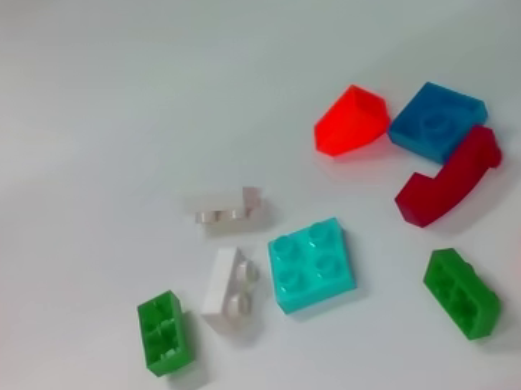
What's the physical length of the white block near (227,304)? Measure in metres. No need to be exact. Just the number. 0.03
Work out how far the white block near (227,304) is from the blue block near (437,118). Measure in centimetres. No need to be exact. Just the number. 12
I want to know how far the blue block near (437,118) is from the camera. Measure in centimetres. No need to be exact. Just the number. 38
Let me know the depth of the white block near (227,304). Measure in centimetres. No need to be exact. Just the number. 35
